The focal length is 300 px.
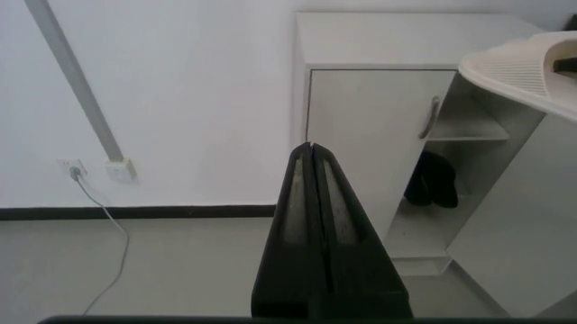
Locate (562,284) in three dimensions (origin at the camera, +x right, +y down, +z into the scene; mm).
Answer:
(530, 230, 561)

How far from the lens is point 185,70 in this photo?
66.0cm

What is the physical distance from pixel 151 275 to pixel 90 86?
0.544 meters

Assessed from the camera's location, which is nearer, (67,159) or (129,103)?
(129,103)

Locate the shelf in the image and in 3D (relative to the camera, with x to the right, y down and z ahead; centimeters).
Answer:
[464,138], at (34.5, -5.3, 56.7)

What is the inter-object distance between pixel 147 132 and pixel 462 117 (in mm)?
753

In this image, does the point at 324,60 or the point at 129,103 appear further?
the point at 129,103

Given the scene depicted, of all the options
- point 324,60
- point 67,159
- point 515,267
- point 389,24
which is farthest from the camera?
point 67,159

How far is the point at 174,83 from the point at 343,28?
0.399m

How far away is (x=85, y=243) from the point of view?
3.069 feet

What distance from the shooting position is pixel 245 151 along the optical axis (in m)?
0.823

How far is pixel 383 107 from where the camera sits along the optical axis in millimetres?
452

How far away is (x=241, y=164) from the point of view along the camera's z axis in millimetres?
855

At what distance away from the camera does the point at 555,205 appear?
0.530 m

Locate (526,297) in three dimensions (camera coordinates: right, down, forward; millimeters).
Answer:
(523, 289, 636)

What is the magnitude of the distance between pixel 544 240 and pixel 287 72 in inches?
24.48

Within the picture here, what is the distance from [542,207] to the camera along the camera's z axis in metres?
0.551

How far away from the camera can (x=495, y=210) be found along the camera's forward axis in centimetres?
63.5
